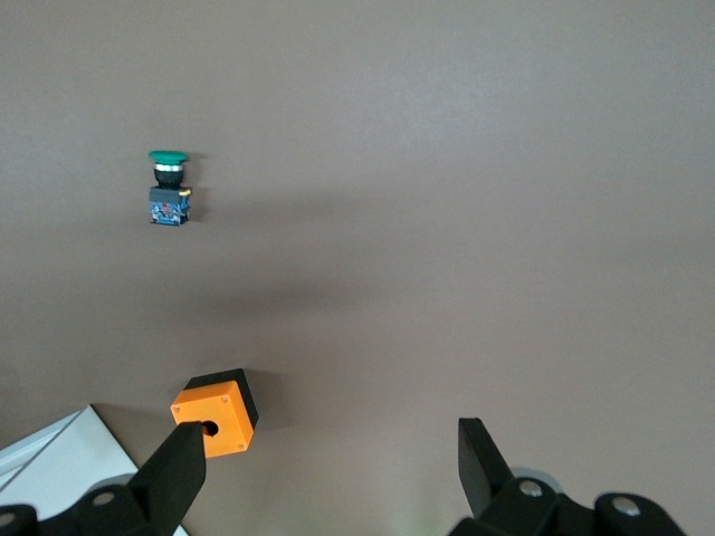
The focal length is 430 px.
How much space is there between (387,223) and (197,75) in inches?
10.21

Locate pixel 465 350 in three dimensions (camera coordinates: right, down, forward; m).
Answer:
(0.132, 0.101, 0.543)

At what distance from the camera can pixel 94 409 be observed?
1.856ft

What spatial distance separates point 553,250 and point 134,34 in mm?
517

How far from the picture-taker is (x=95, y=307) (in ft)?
1.733

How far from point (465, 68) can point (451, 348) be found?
0.324m

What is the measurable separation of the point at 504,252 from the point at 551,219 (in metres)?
0.065

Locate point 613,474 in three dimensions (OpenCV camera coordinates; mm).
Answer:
(352, 284, 594)

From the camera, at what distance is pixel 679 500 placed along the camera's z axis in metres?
0.606

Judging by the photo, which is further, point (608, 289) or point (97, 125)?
point (608, 289)

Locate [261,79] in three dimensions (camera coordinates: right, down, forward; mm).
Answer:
(-104, -202, 457)

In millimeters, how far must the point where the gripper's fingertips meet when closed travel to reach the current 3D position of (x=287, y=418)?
438

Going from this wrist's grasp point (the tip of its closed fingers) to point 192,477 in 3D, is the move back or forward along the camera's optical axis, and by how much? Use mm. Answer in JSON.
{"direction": "back", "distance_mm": 23}

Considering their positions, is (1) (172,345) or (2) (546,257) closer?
(2) (546,257)

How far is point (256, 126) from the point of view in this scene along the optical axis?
0.471 metres

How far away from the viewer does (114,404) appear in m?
0.565

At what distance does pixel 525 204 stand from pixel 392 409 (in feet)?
1.001

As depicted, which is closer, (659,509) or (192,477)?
(659,509)

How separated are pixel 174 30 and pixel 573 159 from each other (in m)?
0.449

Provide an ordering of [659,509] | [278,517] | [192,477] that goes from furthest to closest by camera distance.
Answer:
[278,517]
[192,477]
[659,509]

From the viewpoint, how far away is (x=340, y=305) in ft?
1.730

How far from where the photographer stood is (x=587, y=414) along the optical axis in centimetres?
56.8

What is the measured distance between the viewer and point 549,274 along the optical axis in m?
0.515

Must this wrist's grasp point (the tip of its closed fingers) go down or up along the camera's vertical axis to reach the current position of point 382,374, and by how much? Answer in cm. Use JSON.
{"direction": "down", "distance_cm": 7.4}

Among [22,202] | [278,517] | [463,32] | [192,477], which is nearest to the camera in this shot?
[192,477]

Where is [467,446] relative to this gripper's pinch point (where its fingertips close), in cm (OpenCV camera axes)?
(4.5, -0.4, -2.7)

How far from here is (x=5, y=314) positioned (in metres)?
0.530
